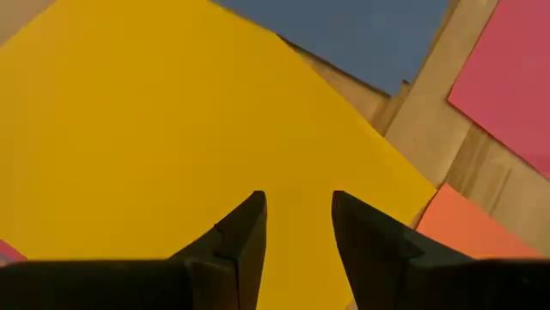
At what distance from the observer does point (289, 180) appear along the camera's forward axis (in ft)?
0.732

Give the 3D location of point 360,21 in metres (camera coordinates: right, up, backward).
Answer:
(0.072, 0.119, -0.240)

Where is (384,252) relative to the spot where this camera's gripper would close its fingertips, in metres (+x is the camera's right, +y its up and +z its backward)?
(0.016, -0.003, 0.043)

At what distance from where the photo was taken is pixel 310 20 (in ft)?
0.758

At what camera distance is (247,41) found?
0.726ft

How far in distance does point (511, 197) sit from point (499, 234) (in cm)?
3.8

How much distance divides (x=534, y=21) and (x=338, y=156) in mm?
249

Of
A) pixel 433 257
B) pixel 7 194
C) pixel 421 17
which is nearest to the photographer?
pixel 433 257

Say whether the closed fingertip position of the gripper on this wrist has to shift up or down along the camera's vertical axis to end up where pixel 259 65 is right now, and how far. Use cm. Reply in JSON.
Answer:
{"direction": "up", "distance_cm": 9.3}

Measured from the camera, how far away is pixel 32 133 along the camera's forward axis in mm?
190

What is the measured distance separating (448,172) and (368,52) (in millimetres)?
130

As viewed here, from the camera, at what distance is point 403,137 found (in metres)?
0.244

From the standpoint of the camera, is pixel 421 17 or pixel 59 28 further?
pixel 421 17

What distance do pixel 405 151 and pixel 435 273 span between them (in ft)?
0.699

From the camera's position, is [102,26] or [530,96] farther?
[530,96]

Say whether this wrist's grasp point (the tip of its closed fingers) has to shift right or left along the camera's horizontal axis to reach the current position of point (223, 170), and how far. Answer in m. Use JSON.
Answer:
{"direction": "left", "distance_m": 0.051}

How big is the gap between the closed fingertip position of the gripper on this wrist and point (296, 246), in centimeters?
12.4

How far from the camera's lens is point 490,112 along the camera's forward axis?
0.261 meters

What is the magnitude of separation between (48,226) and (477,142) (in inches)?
14.06

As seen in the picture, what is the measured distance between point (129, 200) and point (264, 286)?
12.0 cm

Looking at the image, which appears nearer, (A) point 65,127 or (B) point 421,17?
(A) point 65,127

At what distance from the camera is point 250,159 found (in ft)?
0.715

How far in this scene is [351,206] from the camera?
0.089m

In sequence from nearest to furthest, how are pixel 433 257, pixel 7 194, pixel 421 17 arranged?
pixel 433 257, pixel 7 194, pixel 421 17

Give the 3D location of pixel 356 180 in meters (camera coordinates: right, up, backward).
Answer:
(0.066, -0.019, -0.234)

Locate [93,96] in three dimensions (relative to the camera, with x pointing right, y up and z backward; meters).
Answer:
(-0.132, 0.044, -0.198)

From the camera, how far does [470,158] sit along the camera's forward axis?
0.256 meters
